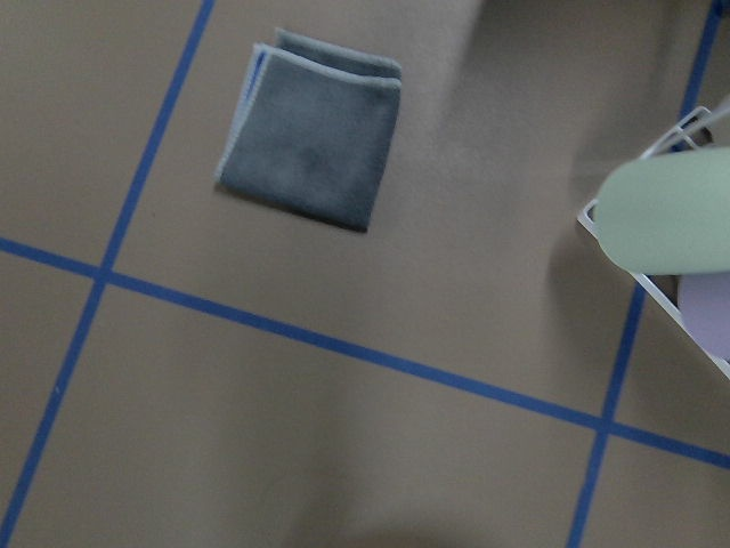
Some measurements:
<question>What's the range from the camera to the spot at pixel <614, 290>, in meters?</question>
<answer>0.404 m</answer>
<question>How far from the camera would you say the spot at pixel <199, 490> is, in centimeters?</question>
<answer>38.8 cm</answer>
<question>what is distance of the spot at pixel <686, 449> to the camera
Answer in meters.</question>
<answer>0.391 m</answer>
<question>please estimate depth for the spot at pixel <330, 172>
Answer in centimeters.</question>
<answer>40.5 cm</answer>
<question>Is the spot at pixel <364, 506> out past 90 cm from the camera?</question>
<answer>no</answer>
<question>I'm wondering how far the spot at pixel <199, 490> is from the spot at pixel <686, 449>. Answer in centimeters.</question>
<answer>36.2 cm</answer>
